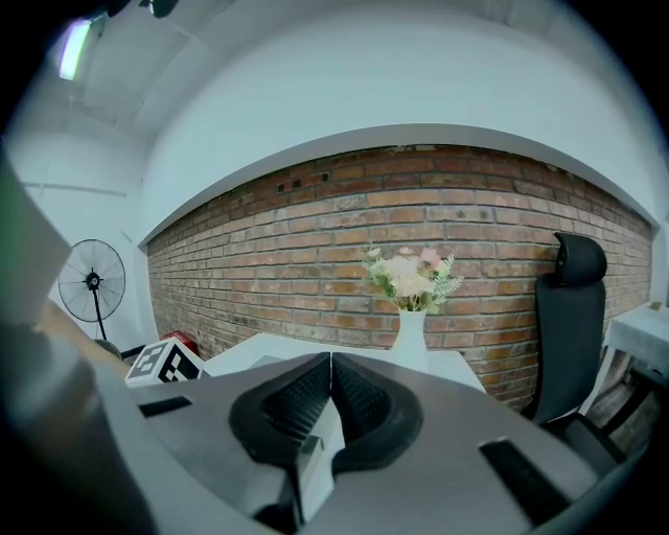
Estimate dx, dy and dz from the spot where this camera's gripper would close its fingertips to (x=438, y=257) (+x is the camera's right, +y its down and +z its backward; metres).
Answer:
(0.217, -0.085, -0.177)

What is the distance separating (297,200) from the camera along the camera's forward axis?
21.96 inches

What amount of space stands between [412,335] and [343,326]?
28.0 centimetres

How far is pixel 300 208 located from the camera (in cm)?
55.7

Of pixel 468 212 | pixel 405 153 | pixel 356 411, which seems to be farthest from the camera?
pixel 405 153

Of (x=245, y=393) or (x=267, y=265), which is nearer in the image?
(x=245, y=393)

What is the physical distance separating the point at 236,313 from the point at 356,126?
89.4 centimetres

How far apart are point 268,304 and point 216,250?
0.442 metres

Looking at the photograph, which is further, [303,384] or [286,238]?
[286,238]

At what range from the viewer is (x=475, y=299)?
1.298ft

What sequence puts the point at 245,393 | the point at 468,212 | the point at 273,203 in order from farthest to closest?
the point at 273,203 > the point at 468,212 > the point at 245,393

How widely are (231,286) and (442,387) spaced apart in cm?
85.5

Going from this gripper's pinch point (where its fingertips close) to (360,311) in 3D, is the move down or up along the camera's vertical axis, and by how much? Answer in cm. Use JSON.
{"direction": "down", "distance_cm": 7.6}

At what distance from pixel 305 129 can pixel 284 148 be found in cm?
8.9

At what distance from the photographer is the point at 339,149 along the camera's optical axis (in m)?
0.431

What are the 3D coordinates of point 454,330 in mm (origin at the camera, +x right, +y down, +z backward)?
(387, 185, -421)

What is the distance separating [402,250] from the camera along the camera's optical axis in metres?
0.338

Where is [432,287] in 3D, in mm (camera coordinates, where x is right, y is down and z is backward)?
(184, 27, -268)

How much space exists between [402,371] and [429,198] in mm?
518

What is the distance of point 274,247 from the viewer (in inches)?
23.75

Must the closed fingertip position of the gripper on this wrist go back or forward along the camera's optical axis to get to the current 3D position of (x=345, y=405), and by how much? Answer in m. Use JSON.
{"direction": "back", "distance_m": 0.023}

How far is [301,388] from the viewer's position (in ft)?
0.239

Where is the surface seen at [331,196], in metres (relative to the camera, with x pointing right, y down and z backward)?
(-0.008, -0.266, -0.517)

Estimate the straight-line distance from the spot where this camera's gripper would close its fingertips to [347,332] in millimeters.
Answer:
457

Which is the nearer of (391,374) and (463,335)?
(391,374)

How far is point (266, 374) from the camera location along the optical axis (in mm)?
71

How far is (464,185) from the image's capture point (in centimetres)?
37.8
